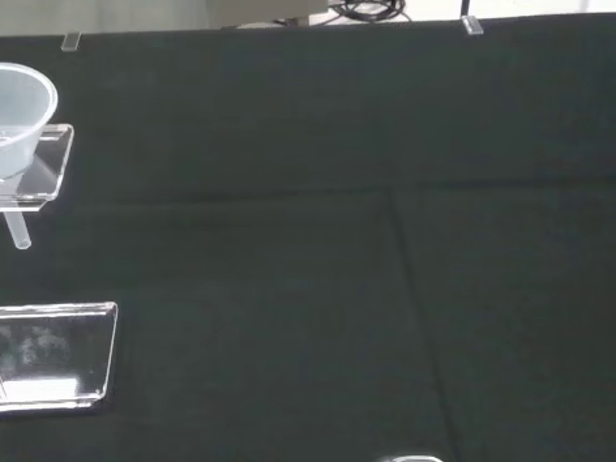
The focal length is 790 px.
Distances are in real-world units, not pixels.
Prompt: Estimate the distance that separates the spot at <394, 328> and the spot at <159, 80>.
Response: 0.44 meters

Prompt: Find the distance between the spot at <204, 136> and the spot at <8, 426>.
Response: 0.38 meters

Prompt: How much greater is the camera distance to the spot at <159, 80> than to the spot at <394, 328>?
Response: 0.28 meters

